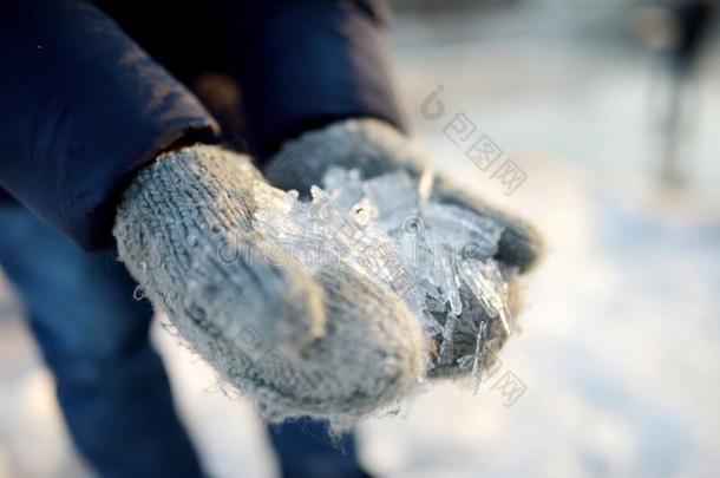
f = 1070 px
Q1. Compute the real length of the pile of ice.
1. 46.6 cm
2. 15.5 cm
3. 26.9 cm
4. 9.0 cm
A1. 2. 15.5 cm

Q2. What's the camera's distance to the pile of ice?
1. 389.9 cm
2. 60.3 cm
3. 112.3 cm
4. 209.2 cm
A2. 2. 60.3 cm

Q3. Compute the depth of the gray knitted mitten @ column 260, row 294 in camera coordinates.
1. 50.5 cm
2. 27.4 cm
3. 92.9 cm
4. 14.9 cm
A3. 1. 50.5 cm

